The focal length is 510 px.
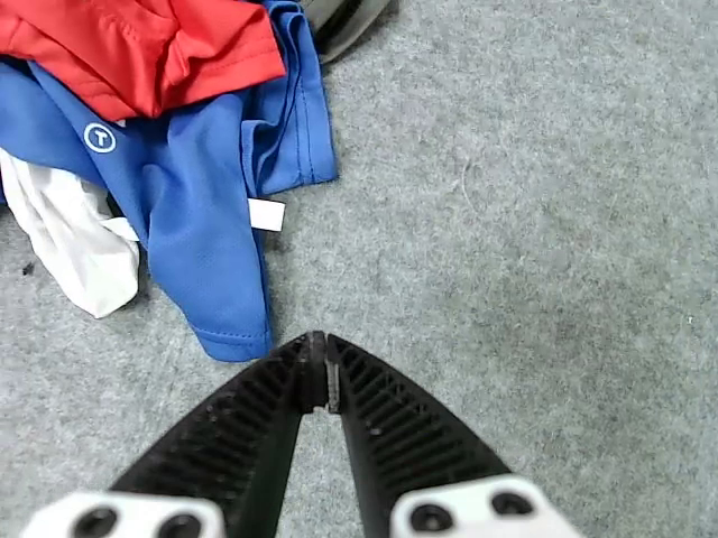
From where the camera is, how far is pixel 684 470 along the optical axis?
0.25 m

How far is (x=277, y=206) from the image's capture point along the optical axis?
24.7 cm

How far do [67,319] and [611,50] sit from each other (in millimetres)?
320

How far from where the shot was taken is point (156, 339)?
9.90 inches

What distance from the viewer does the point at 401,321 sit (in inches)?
10.06

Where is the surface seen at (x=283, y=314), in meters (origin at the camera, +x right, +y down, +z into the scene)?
(-0.031, 0.026, 0.255)

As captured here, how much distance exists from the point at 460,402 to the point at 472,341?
0.101ft

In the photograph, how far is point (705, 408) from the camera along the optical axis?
25.4 centimetres

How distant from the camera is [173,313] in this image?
253 mm

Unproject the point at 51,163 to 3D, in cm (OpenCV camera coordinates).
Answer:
(-11.8, -4.0, 20.5)

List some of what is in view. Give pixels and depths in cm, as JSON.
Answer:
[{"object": "blue shirt", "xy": [202, 213], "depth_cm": 22.6}]

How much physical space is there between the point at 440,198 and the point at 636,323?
117mm

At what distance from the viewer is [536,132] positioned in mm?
273

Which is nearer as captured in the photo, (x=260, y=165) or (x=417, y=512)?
(x=417, y=512)

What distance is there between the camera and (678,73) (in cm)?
28.2

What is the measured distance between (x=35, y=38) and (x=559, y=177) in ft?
0.81

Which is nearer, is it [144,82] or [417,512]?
[417,512]
